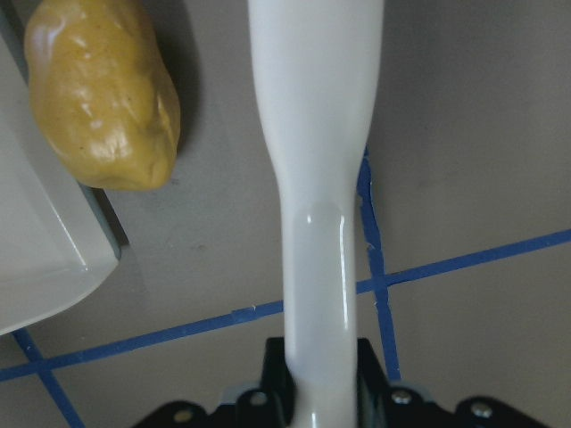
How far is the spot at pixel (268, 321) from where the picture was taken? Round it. The depth is 28 centimeters.
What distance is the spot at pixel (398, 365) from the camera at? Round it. I'd say 31 centimeters.
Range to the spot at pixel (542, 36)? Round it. Approximately 23 centimeters.
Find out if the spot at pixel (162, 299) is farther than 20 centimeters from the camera Yes
